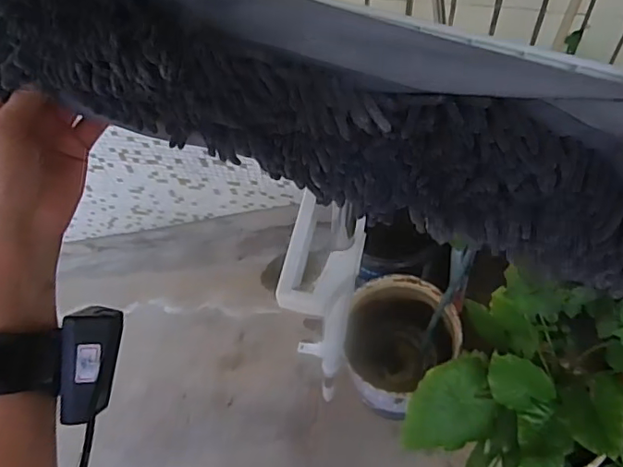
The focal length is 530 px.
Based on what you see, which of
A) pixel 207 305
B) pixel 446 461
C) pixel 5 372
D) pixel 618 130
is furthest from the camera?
pixel 207 305

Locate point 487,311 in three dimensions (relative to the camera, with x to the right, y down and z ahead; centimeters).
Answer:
(38.9, 16.8, 116.2)

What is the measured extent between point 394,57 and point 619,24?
0.89m

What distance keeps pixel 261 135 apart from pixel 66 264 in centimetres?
210.4

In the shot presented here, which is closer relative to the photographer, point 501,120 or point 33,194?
point 501,120

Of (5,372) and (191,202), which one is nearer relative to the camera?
(5,372)

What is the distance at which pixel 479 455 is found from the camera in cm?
108.5

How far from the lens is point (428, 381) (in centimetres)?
106.8

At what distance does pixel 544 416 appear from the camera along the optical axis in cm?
102.9

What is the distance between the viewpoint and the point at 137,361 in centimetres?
183.0

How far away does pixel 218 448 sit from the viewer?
1574 millimetres

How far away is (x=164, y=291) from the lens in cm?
209.7

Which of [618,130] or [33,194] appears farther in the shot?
[33,194]

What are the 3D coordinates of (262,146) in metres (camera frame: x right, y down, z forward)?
(-0.030, -0.056, 0.330)

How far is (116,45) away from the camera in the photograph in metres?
0.30

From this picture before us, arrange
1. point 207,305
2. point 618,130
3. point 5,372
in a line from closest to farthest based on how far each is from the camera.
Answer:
point 618,130
point 5,372
point 207,305

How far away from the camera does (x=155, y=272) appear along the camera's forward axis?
219.3cm

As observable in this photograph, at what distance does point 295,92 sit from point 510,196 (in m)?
0.13

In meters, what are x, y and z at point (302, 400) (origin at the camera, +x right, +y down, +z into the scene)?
(-0.019, 0.447, 1.507)

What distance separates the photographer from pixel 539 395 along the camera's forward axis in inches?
39.88

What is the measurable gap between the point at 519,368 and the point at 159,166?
4.091 feet

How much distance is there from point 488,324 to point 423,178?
3.134 feet

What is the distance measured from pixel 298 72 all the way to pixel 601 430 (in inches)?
36.76
